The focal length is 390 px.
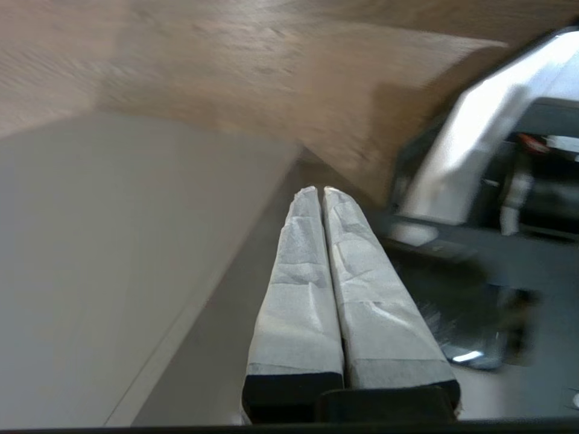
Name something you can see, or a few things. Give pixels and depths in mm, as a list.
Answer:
- wood floor (79, 53): 1004 mm

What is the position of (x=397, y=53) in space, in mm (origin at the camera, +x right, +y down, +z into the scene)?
(231, -350, 848)

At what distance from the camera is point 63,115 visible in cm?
108.5

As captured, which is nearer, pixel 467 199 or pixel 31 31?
pixel 467 199

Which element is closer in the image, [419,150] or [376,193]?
[419,150]

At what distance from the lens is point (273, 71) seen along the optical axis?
0.92 meters

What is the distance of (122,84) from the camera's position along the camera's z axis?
100.9 centimetres

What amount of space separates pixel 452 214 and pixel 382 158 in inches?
11.38

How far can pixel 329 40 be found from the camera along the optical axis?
86.5 centimetres

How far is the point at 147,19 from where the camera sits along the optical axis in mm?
929

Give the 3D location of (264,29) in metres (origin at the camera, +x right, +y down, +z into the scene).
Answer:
(-0.056, -0.419, 0.883)

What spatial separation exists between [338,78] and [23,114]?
892mm

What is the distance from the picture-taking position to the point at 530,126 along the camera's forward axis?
0.62 m

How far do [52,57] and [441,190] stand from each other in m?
1.02

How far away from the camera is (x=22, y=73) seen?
3.481 feet

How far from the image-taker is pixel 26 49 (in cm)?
103.3

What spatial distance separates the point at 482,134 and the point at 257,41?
0.53m
